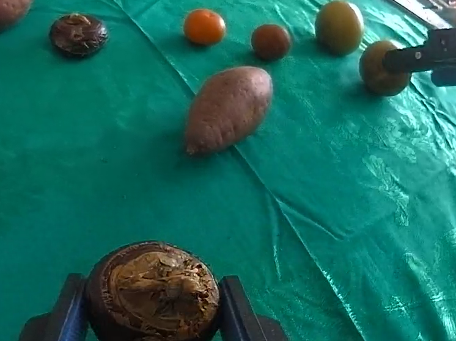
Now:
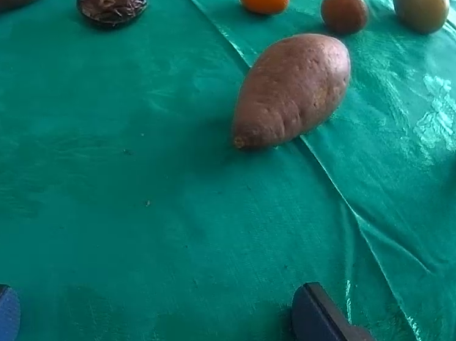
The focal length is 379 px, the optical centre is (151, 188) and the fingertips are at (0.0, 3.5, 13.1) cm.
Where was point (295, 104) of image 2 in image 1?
[229, 122]
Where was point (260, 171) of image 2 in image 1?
[204, 171]
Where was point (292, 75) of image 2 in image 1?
[228, 101]
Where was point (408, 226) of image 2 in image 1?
[319, 206]
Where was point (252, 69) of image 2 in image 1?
[197, 96]
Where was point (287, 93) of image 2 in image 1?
[224, 114]
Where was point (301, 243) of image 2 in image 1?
[238, 220]
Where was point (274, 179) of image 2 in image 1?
[215, 176]
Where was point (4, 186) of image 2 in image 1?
[9, 189]
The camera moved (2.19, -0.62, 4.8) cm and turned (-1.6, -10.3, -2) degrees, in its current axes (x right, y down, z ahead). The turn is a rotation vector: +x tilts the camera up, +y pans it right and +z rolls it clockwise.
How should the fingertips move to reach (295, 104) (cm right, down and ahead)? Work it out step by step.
In image 1: (229, 122)
Lens distortion: too large to triangulate
Depth by eye ≈ 13.0 cm
Right of the camera ≈ 5.3 cm
Down from the camera ≈ -3.1 cm
Offset = (right, down, depth) − fingertips = (5.3, -3.1, 13.0) − (0.0, 3.5, 13.1) = (5.3, -6.6, -0.1) cm
Is that point where the fingertips would close? no
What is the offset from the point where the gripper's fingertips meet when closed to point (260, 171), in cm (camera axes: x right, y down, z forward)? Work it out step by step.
In image 1: (204, 171)
Lens distortion: too large to triangulate
Depth by eye ≈ 14.7 cm
Right of the camera ≈ 4.4 cm
Down from the camera ≈ -0.7 cm
Offset = (right, down, depth) − fingertips = (4.4, -0.7, 14.7) − (0.0, 3.5, 13.1) = (4.4, -4.2, 1.6) cm
Is that point where the fingertips would close? no
